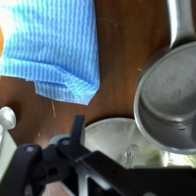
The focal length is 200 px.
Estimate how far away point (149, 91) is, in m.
0.320
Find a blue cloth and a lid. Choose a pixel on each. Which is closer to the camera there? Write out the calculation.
Blue cloth: at (51, 46), depth: about 29.7 cm
Lid: at (108, 140), depth: about 36.5 cm
Compare the depths: 29.7 < 36.5
Closer: blue cloth
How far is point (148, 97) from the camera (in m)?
0.325
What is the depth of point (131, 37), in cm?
29.5
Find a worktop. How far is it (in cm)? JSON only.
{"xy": [118, 62], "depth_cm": 31.1}
